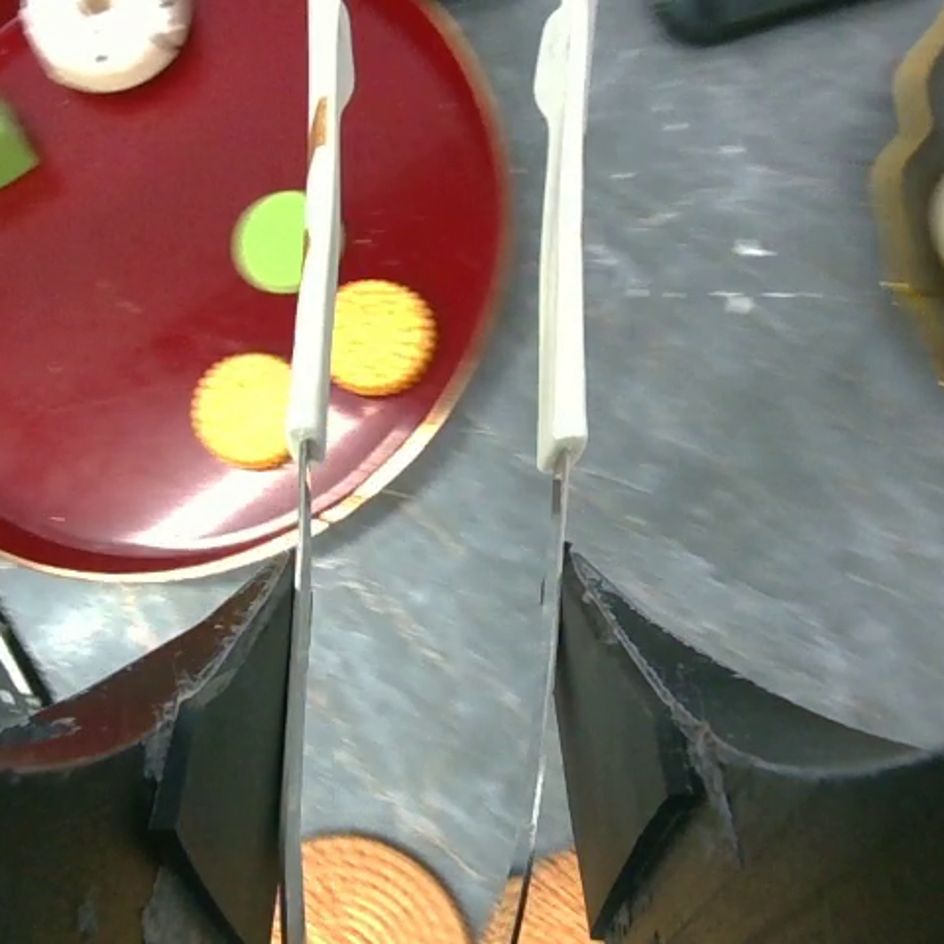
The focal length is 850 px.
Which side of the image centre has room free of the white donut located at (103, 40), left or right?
Right.
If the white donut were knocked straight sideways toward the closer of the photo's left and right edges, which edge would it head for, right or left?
Left.
